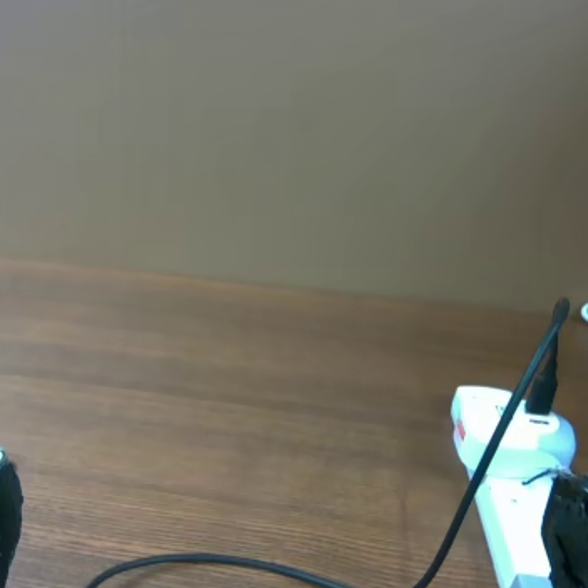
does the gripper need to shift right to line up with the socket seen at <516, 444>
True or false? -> True
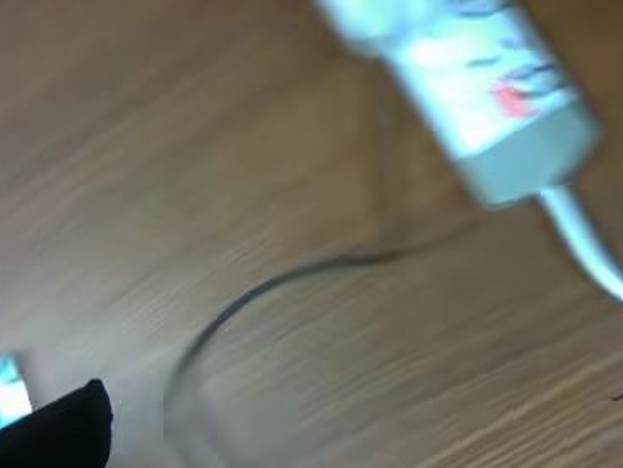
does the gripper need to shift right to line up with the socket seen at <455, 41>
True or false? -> True
